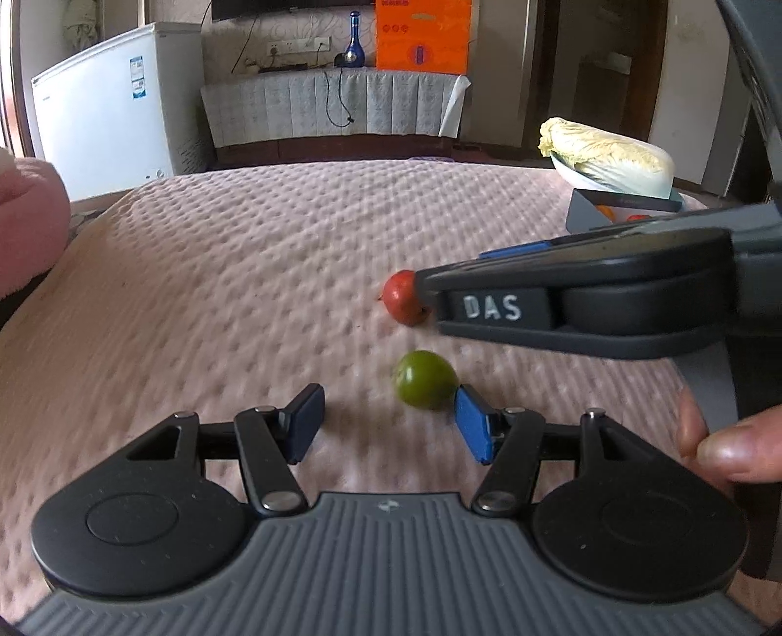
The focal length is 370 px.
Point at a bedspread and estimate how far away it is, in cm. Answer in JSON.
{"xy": [213, 294], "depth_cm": 23.2}
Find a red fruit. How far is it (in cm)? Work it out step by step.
Position in the image: (400, 299)
Edge pixels: (393, 274), (413, 325)
Size in the image = √((413 - 393)² + (325 - 274)²) = 55 px
True size ≈ 3.2 cm
Depth = focal length · true size / size in the image = 370 · 3.2 / 55 = 21.5 cm
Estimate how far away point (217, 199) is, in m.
0.351
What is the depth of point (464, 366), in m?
0.193
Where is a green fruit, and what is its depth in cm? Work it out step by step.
Position in the image: (424, 378)
Edge pixels: (413, 406), (436, 354)
Size in the image = √((436 - 413)² + (406 - 354)²) = 57 px
True size ≈ 2.6 cm
Depth = focal length · true size / size in the image = 370 · 2.6 / 57 = 16.9 cm
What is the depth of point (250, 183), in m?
0.386
